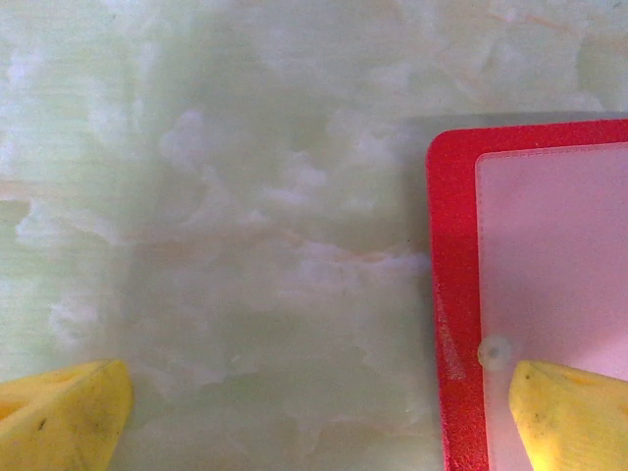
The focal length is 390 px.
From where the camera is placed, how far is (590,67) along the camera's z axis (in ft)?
0.336

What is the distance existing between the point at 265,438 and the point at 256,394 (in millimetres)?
11

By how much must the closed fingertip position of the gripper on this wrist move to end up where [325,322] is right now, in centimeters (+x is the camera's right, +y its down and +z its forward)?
(0.2, -0.8, 0.2)

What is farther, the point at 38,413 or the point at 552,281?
the point at 552,281

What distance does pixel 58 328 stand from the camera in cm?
9.4

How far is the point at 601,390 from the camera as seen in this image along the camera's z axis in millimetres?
72

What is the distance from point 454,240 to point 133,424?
92 millimetres

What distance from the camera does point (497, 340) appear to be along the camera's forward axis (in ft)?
0.325

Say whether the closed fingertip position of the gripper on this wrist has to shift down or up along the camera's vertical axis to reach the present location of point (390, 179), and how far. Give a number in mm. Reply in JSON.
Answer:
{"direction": "up", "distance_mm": 44}

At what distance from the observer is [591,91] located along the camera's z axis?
102mm

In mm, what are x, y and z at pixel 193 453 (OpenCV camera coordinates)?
(-30, 54, 95)

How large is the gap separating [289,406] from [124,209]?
0.212ft

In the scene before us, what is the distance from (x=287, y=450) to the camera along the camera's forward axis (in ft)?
0.316

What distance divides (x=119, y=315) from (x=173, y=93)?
0.057m

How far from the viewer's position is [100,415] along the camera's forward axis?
8.4 centimetres

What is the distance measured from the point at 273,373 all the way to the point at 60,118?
0.273 feet

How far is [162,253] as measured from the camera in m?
0.096

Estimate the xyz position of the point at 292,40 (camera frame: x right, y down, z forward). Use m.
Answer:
(-0.005, -0.050, 0.099)

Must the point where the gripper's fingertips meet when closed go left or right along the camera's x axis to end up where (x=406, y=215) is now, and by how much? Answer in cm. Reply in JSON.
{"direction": "right", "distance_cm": 2.3}

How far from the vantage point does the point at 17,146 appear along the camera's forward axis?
95 mm

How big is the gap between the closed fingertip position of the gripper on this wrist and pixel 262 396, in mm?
18

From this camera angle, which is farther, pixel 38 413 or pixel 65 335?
pixel 65 335

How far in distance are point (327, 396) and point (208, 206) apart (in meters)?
0.057

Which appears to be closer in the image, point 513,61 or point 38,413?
point 38,413

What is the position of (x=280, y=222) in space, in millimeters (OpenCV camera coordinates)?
(-9, -3, 98)
